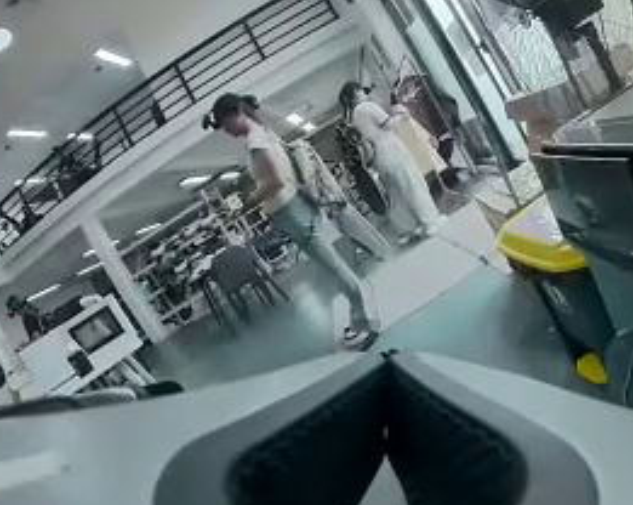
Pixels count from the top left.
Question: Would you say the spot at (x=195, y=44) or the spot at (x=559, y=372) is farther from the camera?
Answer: the spot at (x=195, y=44)

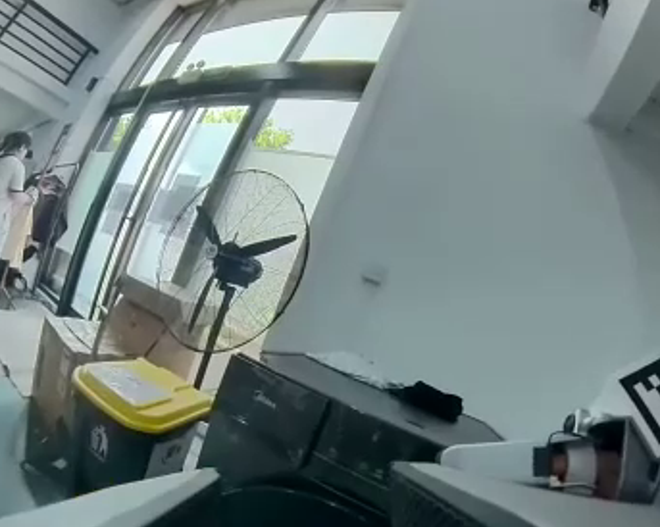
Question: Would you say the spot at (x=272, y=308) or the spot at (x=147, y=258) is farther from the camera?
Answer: the spot at (x=147, y=258)

